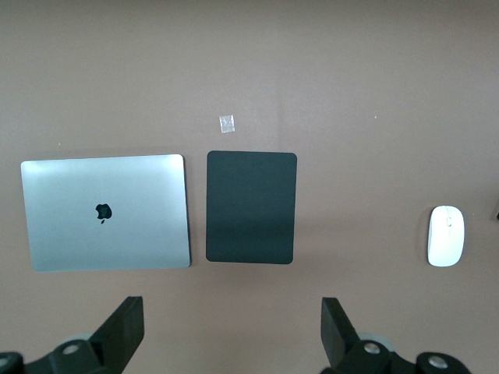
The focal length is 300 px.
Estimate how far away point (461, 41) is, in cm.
50.9
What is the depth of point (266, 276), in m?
0.567
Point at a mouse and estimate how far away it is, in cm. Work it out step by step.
Location: (446, 234)
Endpoints: (446, 206), (446, 266)
Size in the image = 266 - 206 = 60 px
Actual size ≈ 11.2 cm
Depth = focal length * actual size / size in the image = 300 * 11.2 / 60 = 56.0 cm
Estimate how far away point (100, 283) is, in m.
0.579
